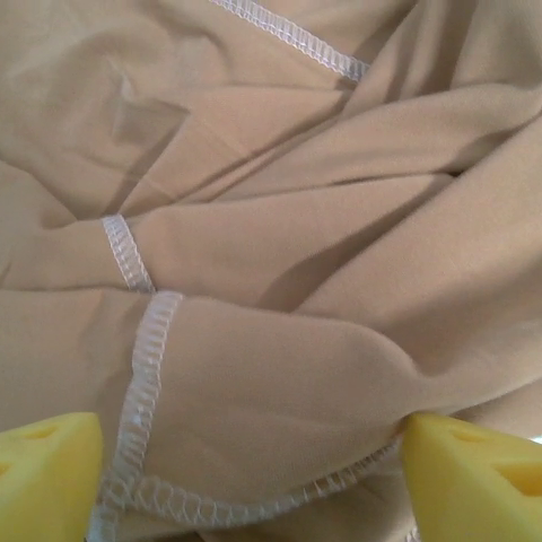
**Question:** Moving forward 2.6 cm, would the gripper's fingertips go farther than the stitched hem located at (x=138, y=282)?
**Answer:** No

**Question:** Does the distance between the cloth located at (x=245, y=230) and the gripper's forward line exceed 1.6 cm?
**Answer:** Yes

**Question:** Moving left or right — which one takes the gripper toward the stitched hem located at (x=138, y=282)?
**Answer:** Left

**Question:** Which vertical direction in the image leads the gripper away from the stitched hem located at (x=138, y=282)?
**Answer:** Down

